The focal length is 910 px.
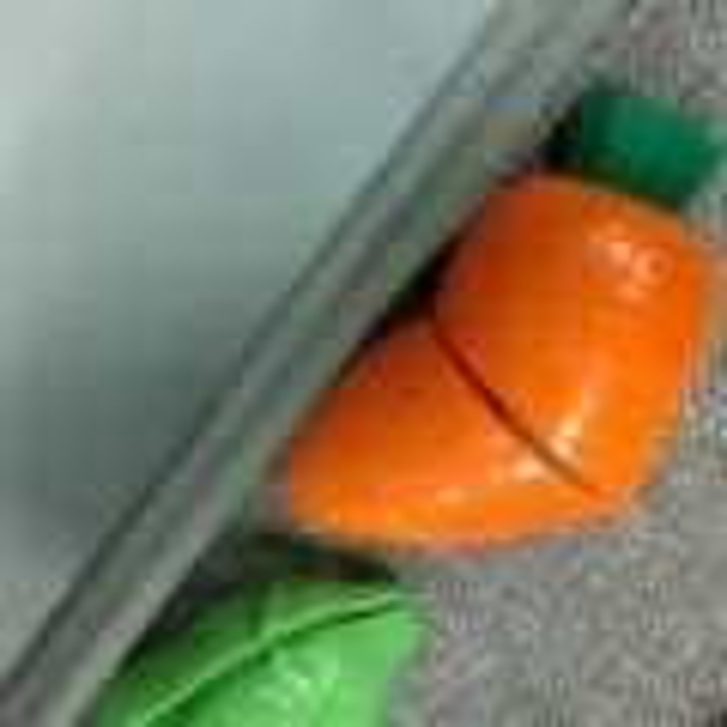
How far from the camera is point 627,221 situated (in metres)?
0.109

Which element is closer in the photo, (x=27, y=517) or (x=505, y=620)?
(x=505, y=620)

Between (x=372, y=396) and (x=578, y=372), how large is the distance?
2.8 cm

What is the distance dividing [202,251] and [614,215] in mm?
82

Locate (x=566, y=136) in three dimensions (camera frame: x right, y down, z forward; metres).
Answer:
(0.022, -0.032, 0.116)

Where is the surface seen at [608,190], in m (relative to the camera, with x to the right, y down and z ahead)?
(0.026, -0.025, 0.112)

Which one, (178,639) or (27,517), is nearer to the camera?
(178,639)

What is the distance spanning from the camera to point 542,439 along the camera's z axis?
0.110 meters

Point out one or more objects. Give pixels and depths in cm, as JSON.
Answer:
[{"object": "carrot", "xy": [517, 366], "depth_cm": 11.0}, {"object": "long green vegetable", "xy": [275, 669], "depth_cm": 13.7}]

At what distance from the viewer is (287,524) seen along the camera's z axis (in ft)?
0.504

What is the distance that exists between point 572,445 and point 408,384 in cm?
2.2

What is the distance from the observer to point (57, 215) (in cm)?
16.7

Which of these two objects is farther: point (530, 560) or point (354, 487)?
point (530, 560)

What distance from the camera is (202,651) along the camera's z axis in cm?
14.1

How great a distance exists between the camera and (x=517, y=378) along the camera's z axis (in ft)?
0.361

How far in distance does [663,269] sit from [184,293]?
0.301ft

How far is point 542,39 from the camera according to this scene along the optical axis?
0.274 ft

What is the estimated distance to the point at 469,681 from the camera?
0.161 meters
